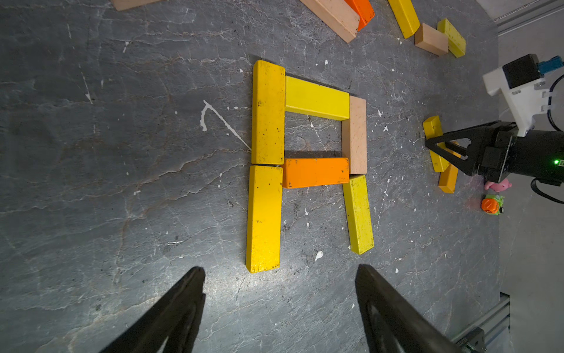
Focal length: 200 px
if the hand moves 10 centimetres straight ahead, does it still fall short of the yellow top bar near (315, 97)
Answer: yes
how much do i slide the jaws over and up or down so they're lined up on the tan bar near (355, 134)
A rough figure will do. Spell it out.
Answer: right nine centimetres; up one centimetre
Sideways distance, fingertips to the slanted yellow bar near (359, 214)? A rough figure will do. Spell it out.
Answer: right ten centimetres
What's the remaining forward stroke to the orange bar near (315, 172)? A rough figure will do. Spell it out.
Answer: twelve centimetres
